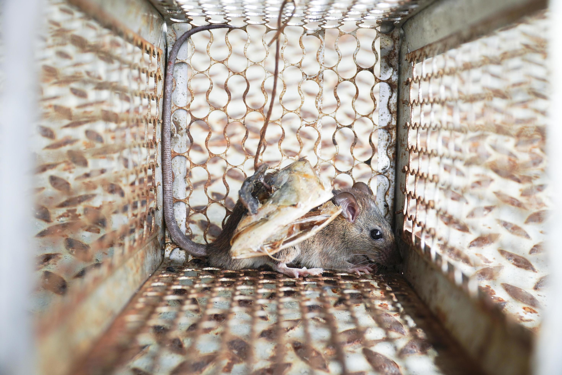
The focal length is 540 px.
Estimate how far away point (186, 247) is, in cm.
33.9
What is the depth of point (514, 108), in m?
0.225
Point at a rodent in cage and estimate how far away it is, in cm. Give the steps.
Location: (317, 248)
Edges: (164, 136), (394, 264)
Apparent size = √((394 − 164)² + (264 − 136)²) = 263 px
Real size ≈ 17.8 cm
Depth = focal length × real size / apparent size = 540 × 17.8 / 263 = 36.5 cm
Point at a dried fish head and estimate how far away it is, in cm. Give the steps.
Location: (285, 213)
Edges: (235, 258), (325, 180)
Apparent size = √((325 − 235)² + (258 − 180)²) = 119 px
Real size ≈ 6.0 cm
Depth = focal length × real size / apparent size = 540 × 6.0 / 119 = 27.2 cm
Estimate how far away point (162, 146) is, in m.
0.326
